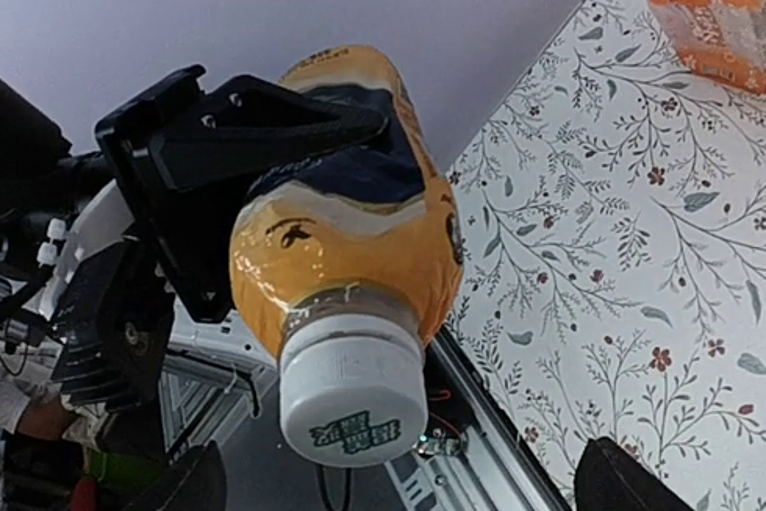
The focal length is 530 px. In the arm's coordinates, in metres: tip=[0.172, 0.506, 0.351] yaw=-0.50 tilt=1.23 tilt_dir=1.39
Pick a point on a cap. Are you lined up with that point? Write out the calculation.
Cap: at (352, 402)
Going straight down, the gripper lands at: (720, 488)
Error right in the image ≈ -0.001 m
Error up in the image ≈ 0.013 m
Image right, in the arm's axes = (cos(yaw), sin(yaw)) = (cos(-0.50), sin(-0.50)) = (0.878, -0.479)
Image up, in the arm's axes = (-sin(yaw), cos(yaw)) = (0.479, 0.878)
Move = error right × image right + error up × image up = -0.001 × (0.878, -0.479) + 0.013 × (0.479, 0.878) = (0.005, 0.012) m
Goal = tip + move = (0.172, 0.506) + (0.005, 0.012) = (0.177, 0.518) m
Length of the move = √(0.005² + 0.012²) = 0.013 m
Lined up (within 0.02 m)? 0.013 < 0.02, so yes
